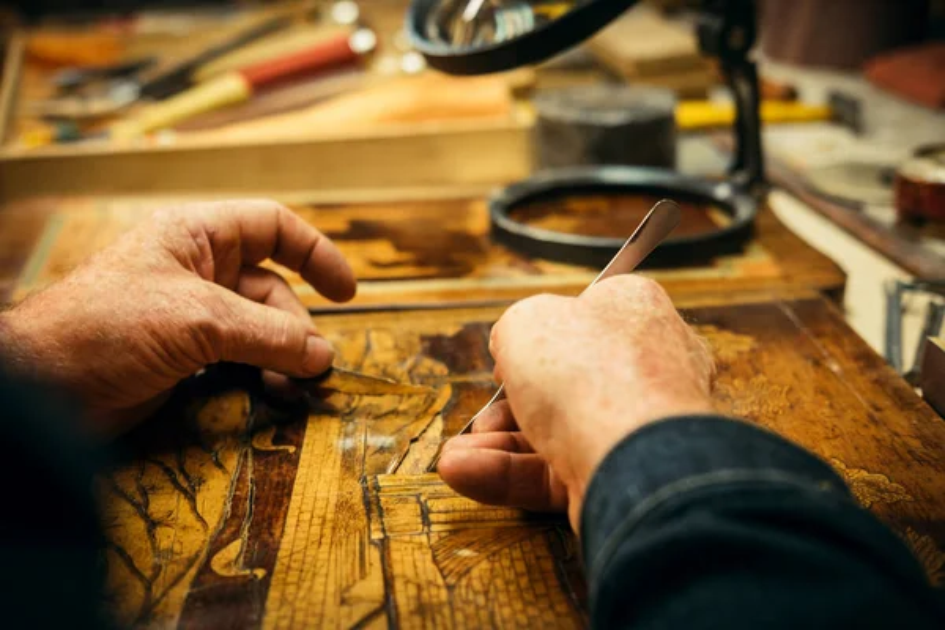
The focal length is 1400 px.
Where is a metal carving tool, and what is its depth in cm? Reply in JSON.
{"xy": [618, 266], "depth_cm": 61.1}
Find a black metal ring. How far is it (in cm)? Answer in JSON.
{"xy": [621, 185], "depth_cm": 88.5}
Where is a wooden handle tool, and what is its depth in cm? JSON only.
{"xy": [246, 82], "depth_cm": 109.4}
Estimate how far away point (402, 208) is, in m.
0.90
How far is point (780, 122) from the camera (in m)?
1.08
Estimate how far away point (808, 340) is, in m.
0.70
